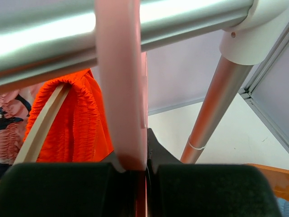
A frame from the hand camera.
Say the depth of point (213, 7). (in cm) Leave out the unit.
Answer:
6.1
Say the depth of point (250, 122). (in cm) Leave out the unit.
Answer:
64.5
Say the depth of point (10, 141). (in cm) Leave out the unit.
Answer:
19.5
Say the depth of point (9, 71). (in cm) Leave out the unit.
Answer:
5.4
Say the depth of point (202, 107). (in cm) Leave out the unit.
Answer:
15.1
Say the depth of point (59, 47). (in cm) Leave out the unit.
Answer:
5.3
